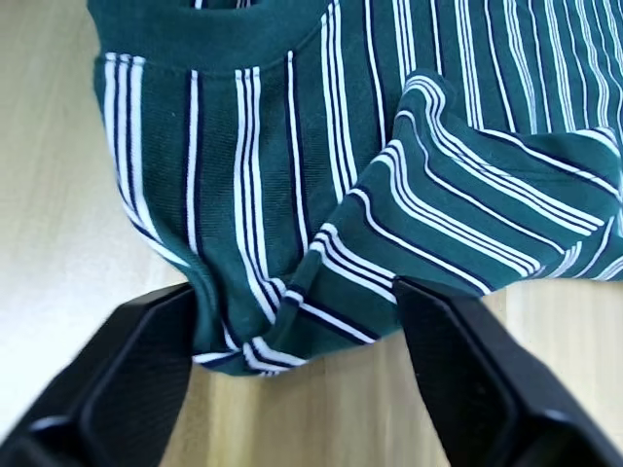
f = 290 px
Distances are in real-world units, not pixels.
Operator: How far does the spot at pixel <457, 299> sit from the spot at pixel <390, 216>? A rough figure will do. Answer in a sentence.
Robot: It comes to 6 centimetres.
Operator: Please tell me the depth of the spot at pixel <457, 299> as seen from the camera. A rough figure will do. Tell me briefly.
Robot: Somewhere near 7 centimetres.
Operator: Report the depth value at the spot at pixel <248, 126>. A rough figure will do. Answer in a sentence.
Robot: That's 11 centimetres.
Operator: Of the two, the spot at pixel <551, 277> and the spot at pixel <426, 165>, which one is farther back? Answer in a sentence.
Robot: The spot at pixel <551, 277> is farther.
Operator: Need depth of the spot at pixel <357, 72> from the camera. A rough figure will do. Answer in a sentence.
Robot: Its depth is about 14 centimetres.
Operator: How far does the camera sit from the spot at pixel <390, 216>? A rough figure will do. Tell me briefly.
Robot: Roughly 12 centimetres from the viewpoint.
